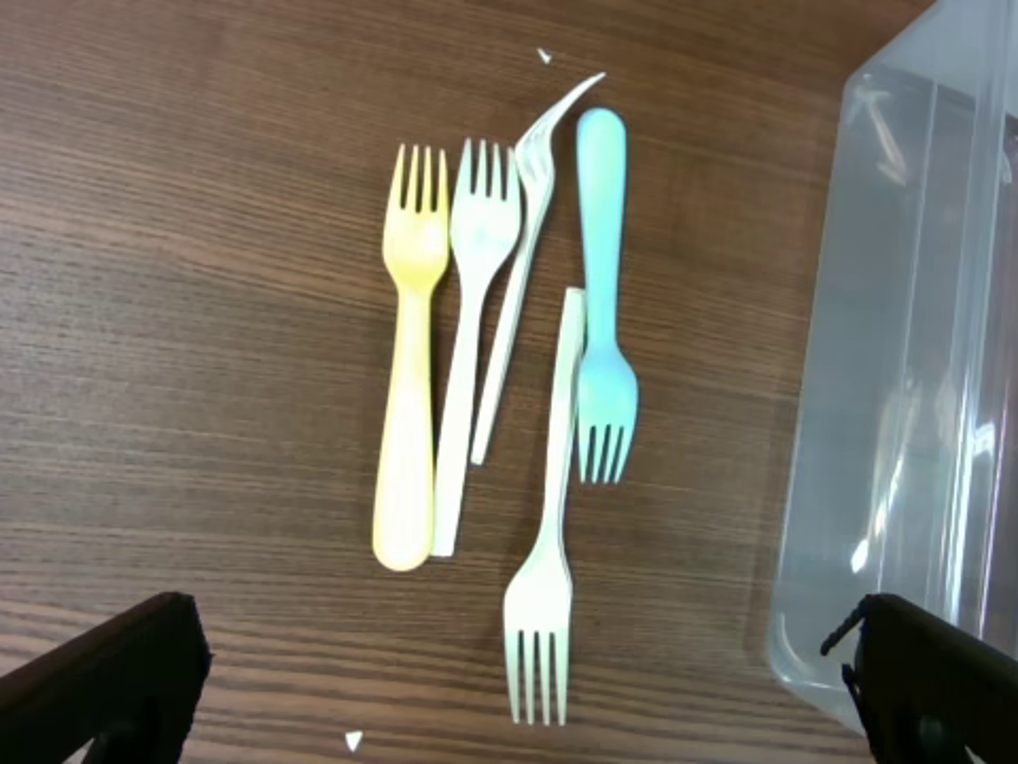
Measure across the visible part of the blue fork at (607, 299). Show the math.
Actual size ~ 15.7 cm
Endpoints: (607, 111), (607, 482)
Apparent size = 482 - 111 = 371 px
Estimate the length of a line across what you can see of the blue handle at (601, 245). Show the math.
Actual size ~ 10.0 cm
Endpoints: (601, 109), (601, 340)
Apparent size = 340 - 109 = 231 px
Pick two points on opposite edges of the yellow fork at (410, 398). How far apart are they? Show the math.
Actual size ~ 16.0 cm
Endpoints: (404, 570), (419, 160)
Apparent size = sqrt((419 - 404)**2 + (570 - 160)**2) = 410 px
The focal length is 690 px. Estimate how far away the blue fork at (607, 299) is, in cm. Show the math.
Depth = focal length * actual size / apparent size = 690 * 15.7 / 371 = 29.2 cm
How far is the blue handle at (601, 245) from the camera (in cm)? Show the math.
Depth = focal length * actual size / apparent size = 690 * 10.0 / 231 = 29.9 cm
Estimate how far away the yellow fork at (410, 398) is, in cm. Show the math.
Depth = focal length * actual size / apparent size = 690 * 16.0 / 410 = 26.9 cm
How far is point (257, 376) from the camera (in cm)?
25.1
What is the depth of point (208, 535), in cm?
24.1
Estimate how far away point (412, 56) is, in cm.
28.2
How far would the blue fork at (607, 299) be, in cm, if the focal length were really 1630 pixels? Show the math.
Depth = focal length * actual size / apparent size = 1630 * 15.7 / 371 = 69.0 cm
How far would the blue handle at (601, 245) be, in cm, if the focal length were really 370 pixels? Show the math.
Depth = focal length * actual size / apparent size = 370 * 10.0 / 231 = 16.0 cm
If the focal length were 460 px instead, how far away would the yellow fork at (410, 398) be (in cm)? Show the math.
Depth = focal length * actual size / apparent size = 460 * 16.0 / 410 = 18.0 cm
